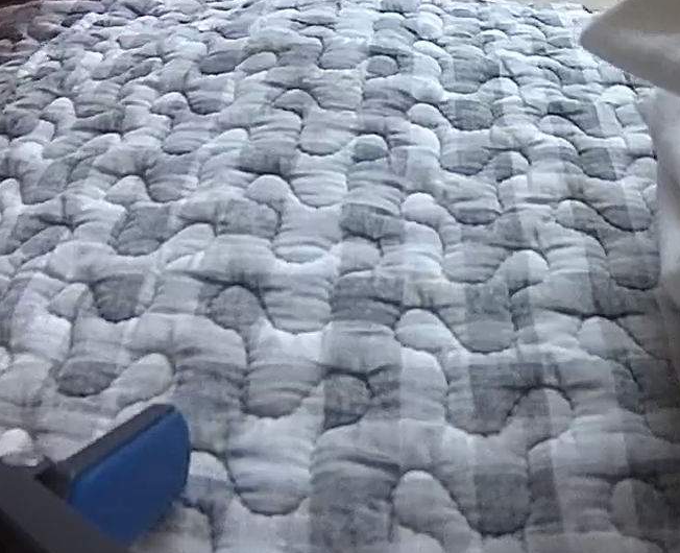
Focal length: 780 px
**Estimate how far from the lens the point at (234,243) is.
a) 213 mm
b) 105 mm
c) 51 mm
d) 25 mm**
a) 213 mm

**Depth estimate for the point at (292,219), please.
a) 221 mm
b) 114 mm
c) 59 mm**
a) 221 mm

**Hey, which is nearer the camera, the point at (249,440) or the point at (16,117)?
a) the point at (16,117)
b) the point at (249,440)**
b) the point at (249,440)

**Let me know the depth of the point at (631,529).
a) 1019 mm
b) 533 mm
c) 146 mm
d) 279 mm**
c) 146 mm

**Depth estimate for the point at (593,136), please.
a) 255 mm
b) 360 mm**
a) 255 mm

**How far do you reckon the point at (249,440) is from the point at (16,117)?
a) 328 mm
b) 177 mm**
b) 177 mm

